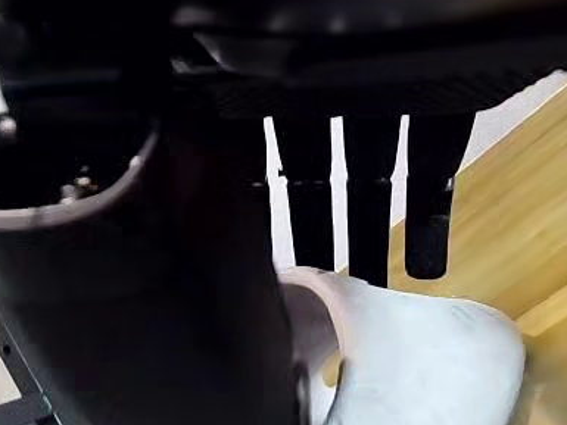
Which of the spot at <317, 355> and the spot at <264, 281> is the camera farther from?
Answer:
Of the spot at <317, 355> and the spot at <264, 281>, the more distant from the viewpoint is the spot at <317, 355>.
What's the distance from my viewpoint to the spot at <401, 315> (cm)?
Answer:
The spot at <401, 315> has a depth from the camera of 8.9 centimeters.
the camera and the spot at <193, 406> less than 10 centimeters apart?
Answer:
Yes.
